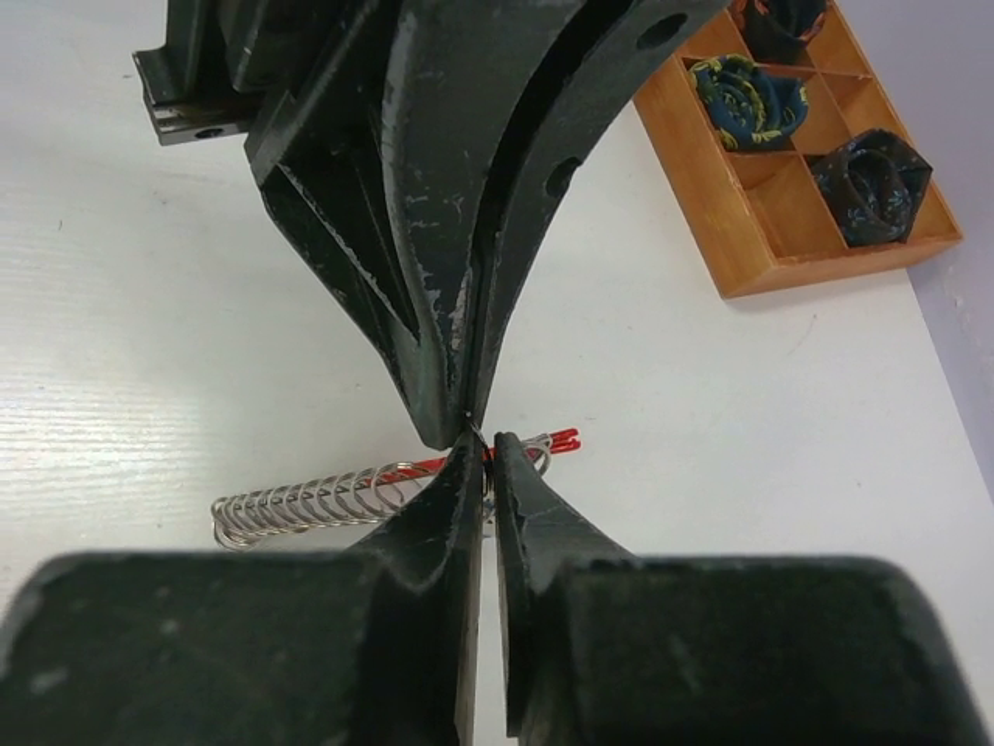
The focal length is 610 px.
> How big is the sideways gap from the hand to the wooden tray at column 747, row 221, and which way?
Right by 0.170 metres.
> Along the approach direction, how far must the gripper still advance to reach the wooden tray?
0.250 metres.
